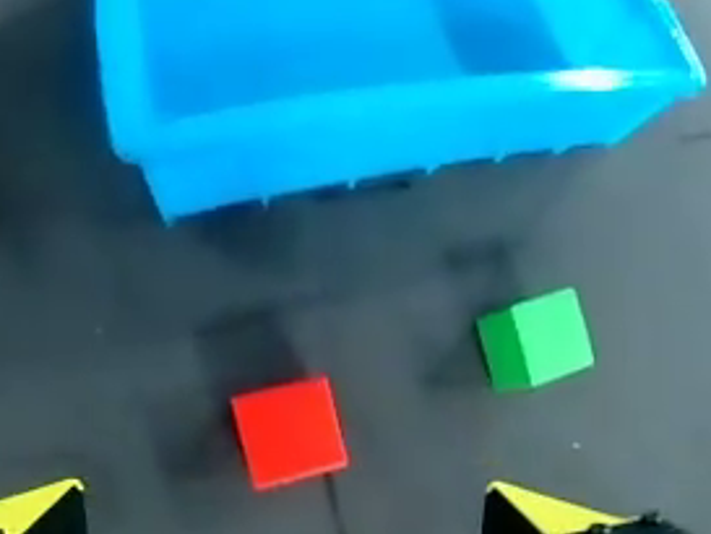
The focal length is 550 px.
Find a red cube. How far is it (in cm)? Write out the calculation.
Location: (285, 431)
Edge pixels: (240, 446), (338, 421)
Size in the image = √((338 − 240)² + (446 − 421)²) = 101 px
True size ≈ 3.1 cm
Depth = focal length × true size ÷ size in the image = 550 × 3.1 ÷ 101 = 16.9 cm
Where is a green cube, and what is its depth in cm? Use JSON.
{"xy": [537, 337], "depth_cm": 17.4}
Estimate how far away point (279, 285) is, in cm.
20.1
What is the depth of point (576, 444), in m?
0.195
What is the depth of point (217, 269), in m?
0.201
